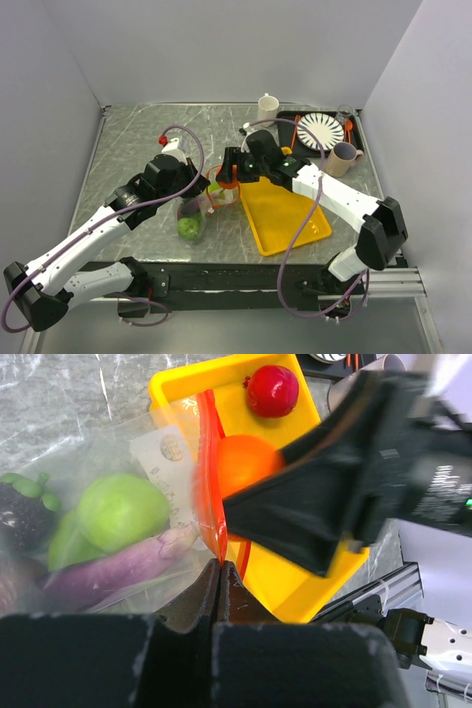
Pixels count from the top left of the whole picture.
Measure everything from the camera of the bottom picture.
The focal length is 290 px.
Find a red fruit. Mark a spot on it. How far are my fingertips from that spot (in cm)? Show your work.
Where the fingertips would meet: at (223, 567), depth ≈ 14.9 cm
Red fruit: at (272, 389), depth ≈ 40.2 cm
Forward = object depth - fingertip depth = 40.2 - 14.9 = 25.3 cm
Right of the fingertips ≈ 5.9 cm
Down from the fingertips ≈ -21.8 cm
Straight-line distance = sqrt(forward^2 + right^2 + down^2) = sqrt(25.3^2 + 5.9^2 + (-21.8)^2) = 33.9 cm
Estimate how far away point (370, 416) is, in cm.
12.3
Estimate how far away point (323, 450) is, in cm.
13.4
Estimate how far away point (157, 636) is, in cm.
3.8
